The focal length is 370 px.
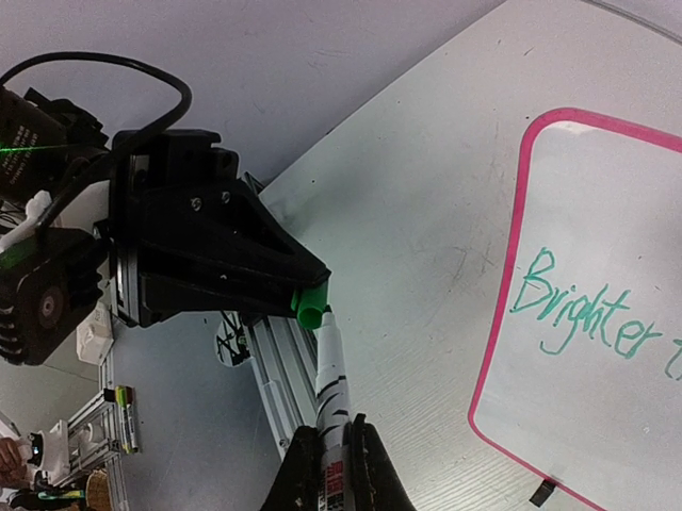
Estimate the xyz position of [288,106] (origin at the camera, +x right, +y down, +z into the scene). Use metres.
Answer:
(-0.080, -0.266, 0.607)

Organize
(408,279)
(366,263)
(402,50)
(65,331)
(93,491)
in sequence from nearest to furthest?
(65,331) → (408,279) → (366,263) → (402,50) → (93,491)

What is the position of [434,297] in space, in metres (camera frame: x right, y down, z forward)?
(0.113, 0.044, 0.403)

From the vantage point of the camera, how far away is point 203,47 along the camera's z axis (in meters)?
0.480

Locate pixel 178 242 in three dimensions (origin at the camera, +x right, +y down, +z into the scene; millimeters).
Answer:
(-65, -7, 144)

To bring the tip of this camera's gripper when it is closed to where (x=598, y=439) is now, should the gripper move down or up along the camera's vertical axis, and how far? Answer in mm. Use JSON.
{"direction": "down", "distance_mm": 72}

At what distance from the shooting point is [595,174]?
13.2 cm

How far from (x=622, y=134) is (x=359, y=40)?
560 mm

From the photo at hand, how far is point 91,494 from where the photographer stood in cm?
148.0

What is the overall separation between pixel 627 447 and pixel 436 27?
0.701 m

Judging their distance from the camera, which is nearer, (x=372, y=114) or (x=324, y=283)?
(x=324, y=283)

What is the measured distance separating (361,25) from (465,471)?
657 millimetres

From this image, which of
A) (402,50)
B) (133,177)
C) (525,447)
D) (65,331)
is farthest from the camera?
(402,50)

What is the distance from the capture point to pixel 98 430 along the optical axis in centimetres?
65.3

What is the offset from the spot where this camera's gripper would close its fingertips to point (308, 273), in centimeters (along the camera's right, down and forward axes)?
(-1.2, -4.5, 5.3)

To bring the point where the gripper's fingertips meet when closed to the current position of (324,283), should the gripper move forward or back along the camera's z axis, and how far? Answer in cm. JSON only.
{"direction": "forward", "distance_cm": 5.7}

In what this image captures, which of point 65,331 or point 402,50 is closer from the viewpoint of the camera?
point 65,331

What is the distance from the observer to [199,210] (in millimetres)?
160

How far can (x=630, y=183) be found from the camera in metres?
0.119

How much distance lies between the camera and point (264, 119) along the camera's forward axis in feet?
1.997

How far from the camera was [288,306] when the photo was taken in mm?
149

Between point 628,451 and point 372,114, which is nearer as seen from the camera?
point 628,451

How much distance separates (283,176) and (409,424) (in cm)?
47.4

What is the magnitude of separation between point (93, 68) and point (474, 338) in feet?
2.121

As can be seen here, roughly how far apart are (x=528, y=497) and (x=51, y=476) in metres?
1.051

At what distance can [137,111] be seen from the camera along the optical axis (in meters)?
0.512

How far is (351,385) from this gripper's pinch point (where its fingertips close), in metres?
0.336
